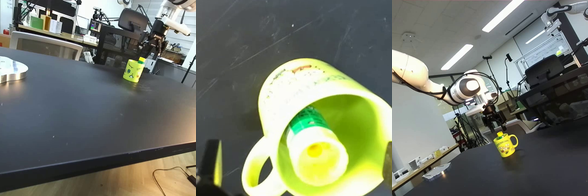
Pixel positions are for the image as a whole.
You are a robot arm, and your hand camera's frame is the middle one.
Give the depth of the bottle seen at column 315, row 143 relative to the camera. In millimetres, please. Just the number.
=> 182
Compare point column 266, row 174 with point column 333, row 83: which one is closer to the camera?
=> point column 333, row 83
please estimate depth for the yellow mug seen at column 305, row 85
In millimetres, please. Just the number.
=> 213
Work out which of point column 270, row 187 and point column 257, row 168 is closer to the camera.
=> point column 270, row 187
